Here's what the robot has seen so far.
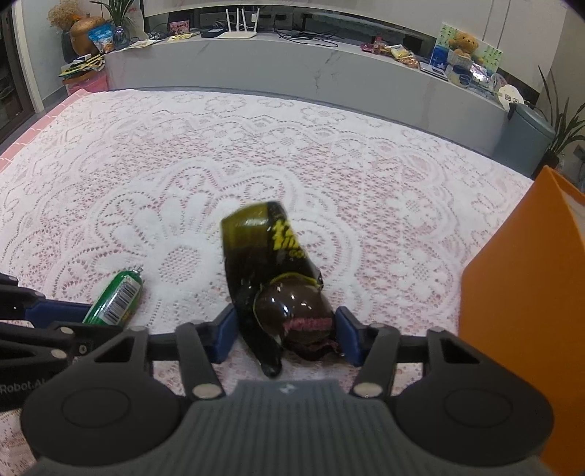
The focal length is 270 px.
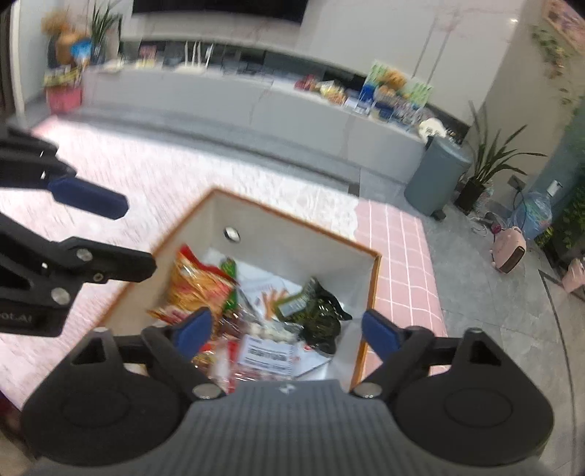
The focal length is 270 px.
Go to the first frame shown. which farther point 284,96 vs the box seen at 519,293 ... point 284,96
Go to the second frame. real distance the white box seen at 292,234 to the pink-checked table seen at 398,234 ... 291 mm
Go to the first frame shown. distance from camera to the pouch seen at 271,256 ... 131 mm
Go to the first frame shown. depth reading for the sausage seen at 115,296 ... 140 mm
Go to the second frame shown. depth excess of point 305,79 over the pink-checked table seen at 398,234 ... 945 mm
